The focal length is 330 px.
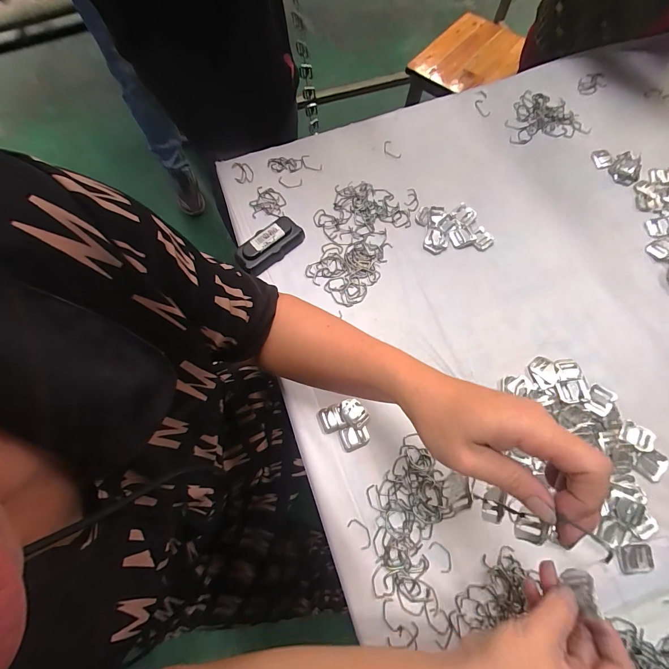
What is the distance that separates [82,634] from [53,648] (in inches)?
0.73

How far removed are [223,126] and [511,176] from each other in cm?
63.4

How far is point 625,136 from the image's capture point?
0.588 m

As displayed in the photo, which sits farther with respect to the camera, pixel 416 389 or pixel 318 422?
pixel 318 422

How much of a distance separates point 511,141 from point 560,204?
14.7 cm

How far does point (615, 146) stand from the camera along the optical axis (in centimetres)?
58.2

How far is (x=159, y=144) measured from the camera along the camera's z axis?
1.372 m

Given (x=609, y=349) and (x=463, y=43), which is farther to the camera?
(x=463, y=43)

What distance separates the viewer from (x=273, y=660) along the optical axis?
0.877ft

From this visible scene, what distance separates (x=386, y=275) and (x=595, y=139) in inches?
18.70

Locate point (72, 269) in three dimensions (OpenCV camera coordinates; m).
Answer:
(-0.139, -0.035, 0.176)

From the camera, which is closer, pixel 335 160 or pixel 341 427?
pixel 341 427

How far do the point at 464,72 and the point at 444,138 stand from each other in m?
0.556

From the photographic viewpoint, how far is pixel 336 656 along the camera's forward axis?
267 mm

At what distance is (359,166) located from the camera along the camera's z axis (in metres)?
0.559

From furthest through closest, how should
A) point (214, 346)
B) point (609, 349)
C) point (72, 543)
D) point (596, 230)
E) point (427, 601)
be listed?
point (596, 230) > point (609, 349) > point (427, 601) > point (214, 346) > point (72, 543)

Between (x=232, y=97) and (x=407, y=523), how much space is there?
829 millimetres

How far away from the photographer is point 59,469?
192 millimetres

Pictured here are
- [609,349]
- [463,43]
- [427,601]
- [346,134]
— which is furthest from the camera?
[463,43]

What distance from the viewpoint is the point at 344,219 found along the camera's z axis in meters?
0.529

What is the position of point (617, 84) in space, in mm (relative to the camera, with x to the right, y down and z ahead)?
(546, -483, 638)

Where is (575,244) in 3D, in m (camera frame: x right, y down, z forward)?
(0.372, -0.140, 0.512)

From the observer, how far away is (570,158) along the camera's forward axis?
0.575 meters
